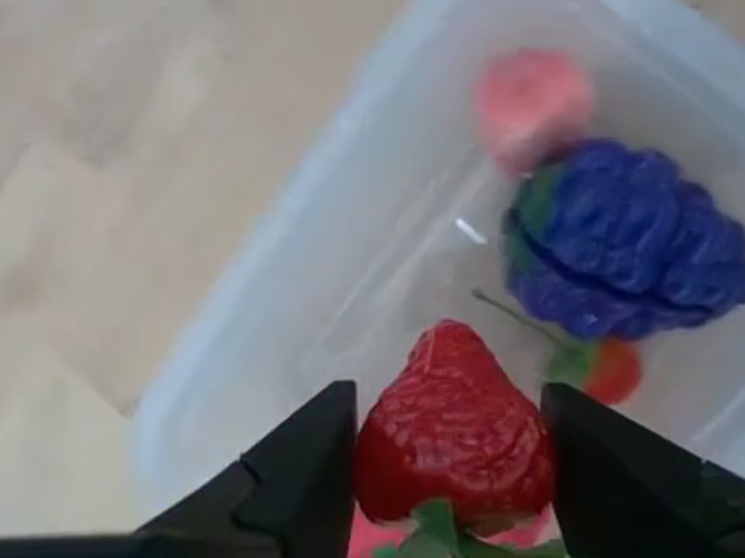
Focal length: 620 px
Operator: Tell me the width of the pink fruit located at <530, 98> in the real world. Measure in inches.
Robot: About 1.2 inches across.
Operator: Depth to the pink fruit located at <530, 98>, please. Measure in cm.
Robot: 15.0 centimetres from the camera.
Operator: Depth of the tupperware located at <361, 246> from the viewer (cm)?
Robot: Depth: 19.2 centimetres.
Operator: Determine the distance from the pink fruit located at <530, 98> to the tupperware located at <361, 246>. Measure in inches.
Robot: approx 2.7 inches
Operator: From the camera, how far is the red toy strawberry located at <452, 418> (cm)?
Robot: Around 8.9 centimetres.
